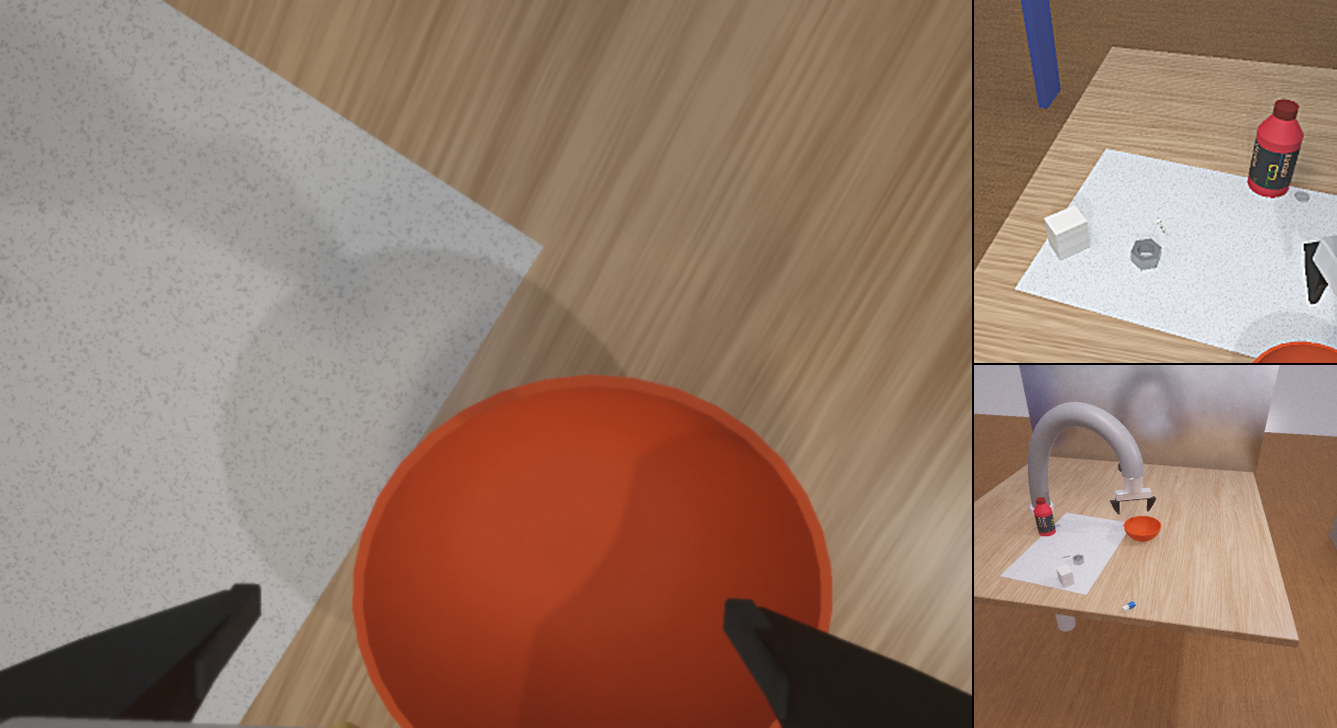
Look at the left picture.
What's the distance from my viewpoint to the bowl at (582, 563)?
about 21.6 cm
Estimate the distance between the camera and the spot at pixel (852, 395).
about 20.7 cm
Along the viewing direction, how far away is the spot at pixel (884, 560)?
about 21.6 cm
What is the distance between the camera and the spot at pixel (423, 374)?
about 21.1 cm
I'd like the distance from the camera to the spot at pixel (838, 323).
about 20.3 cm
